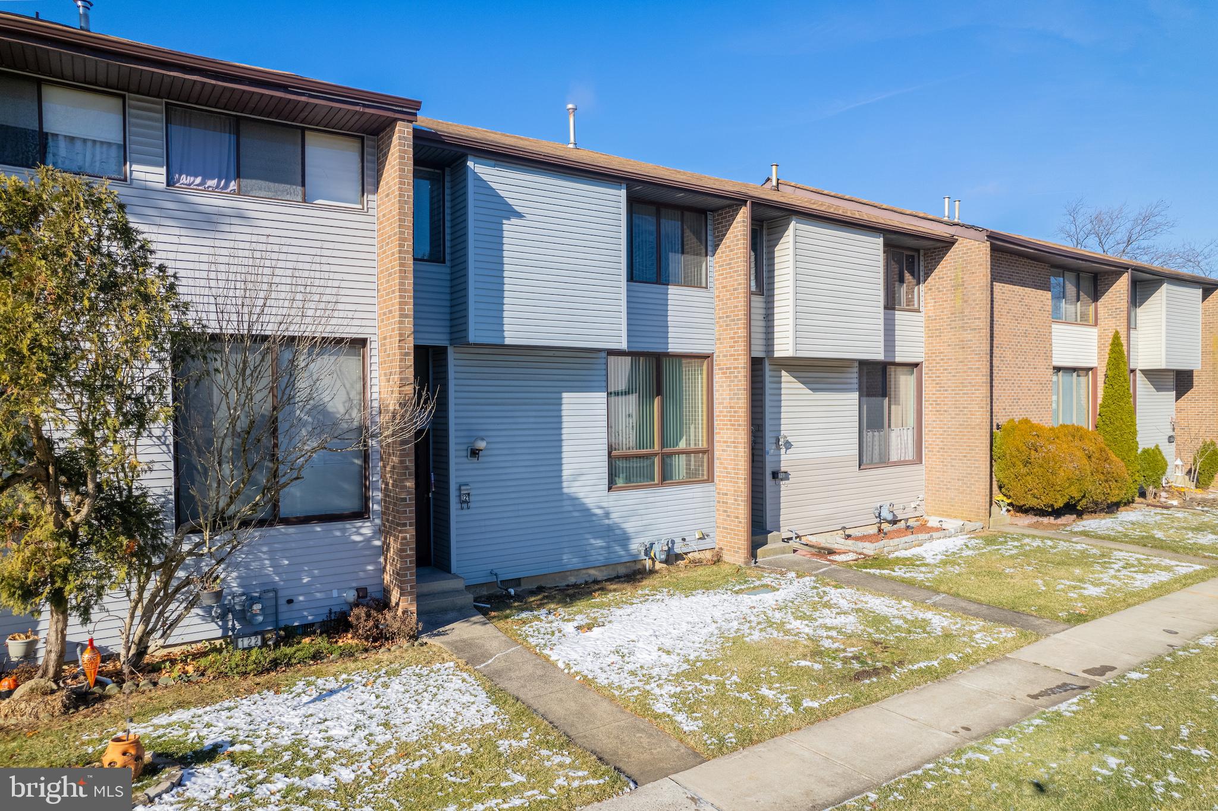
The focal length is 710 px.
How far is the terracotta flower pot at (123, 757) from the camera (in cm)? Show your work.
Opposite edges: (116, 735), (135, 780)
Physical size ~ 33.9 cm
Apparent size = sqrt((135 - 116)**2 + (780 - 735)**2) = 49 px
Depth = focal length * physical size / apparent size = 710 * 33.9 / 49 = 491.2 cm
